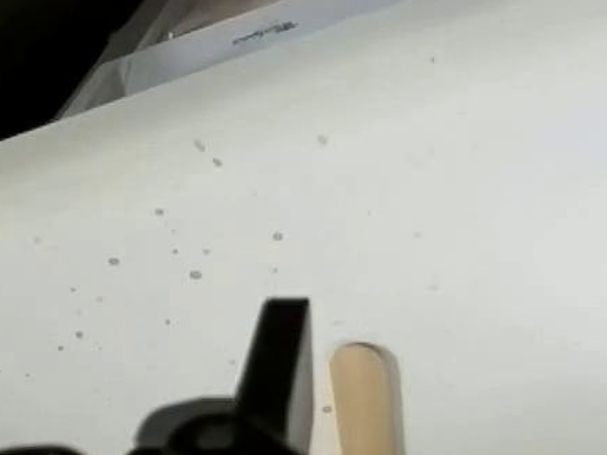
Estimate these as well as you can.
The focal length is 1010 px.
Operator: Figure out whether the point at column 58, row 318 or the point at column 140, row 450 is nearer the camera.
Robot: The point at column 140, row 450.
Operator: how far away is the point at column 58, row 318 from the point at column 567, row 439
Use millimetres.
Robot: 153 millimeters.
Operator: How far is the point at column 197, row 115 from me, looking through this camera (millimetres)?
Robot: 271 millimeters.
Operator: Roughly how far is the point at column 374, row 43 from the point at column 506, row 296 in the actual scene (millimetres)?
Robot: 80 millimeters.
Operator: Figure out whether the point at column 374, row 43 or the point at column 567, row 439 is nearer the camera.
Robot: The point at column 374, row 43.
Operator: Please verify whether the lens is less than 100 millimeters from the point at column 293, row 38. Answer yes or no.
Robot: No.
